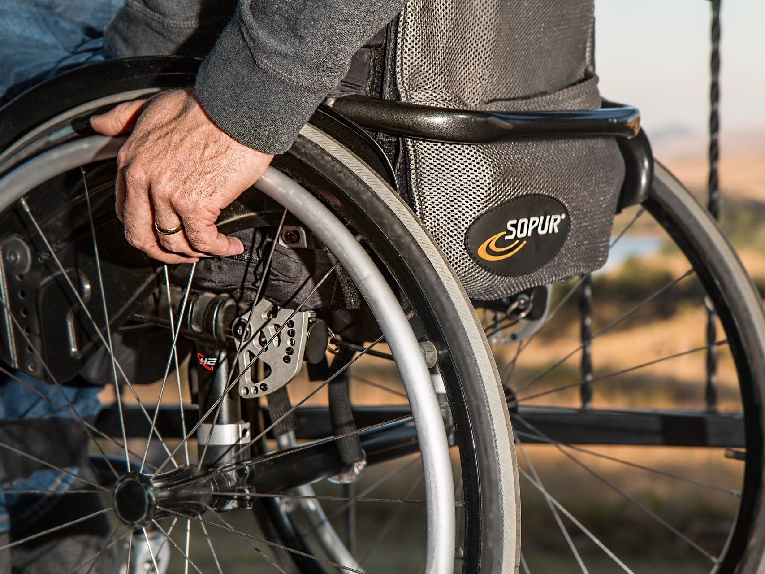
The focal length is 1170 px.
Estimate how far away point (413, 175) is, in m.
0.787
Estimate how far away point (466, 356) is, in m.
0.732
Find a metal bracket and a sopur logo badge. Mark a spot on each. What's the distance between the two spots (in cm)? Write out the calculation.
Metal bracket: at (269, 348), depth ≈ 84.5 cm
Sopur logo badge: at (519, 235), depth ≈ 81.5 cm
Offset across the image ≈ 19.3 cm
Depth offset = 84.5 - 81.5 = 3.0 cm
Distance = √(offset across the image² + depth offset²) = √(19.3² + 3.0²) = 19.5 cm
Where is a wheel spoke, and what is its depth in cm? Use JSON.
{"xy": [105, 318], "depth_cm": 88.7}
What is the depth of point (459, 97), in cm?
78.6
